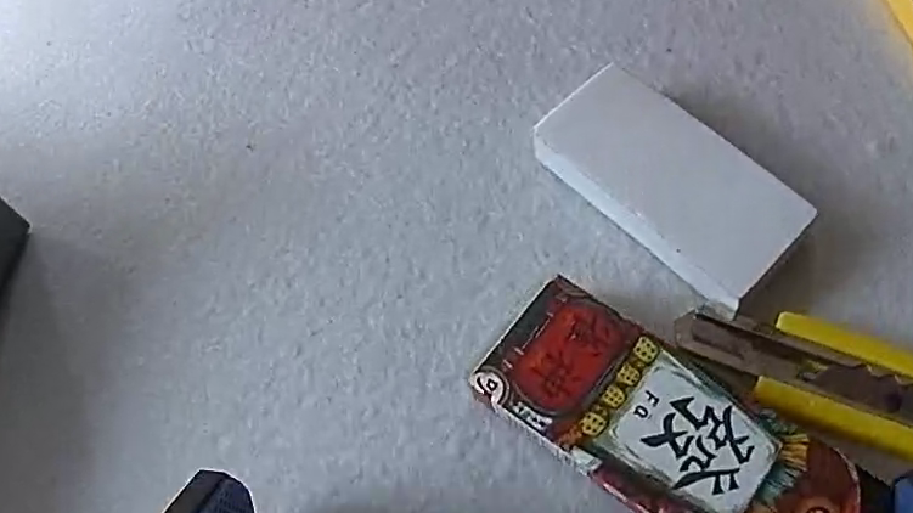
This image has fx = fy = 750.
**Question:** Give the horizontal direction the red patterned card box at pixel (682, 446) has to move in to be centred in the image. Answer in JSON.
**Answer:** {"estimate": "left"}

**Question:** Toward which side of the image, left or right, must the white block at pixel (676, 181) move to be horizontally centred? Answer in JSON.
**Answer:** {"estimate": "left"}

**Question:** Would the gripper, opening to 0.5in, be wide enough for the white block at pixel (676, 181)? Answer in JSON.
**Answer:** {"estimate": false}

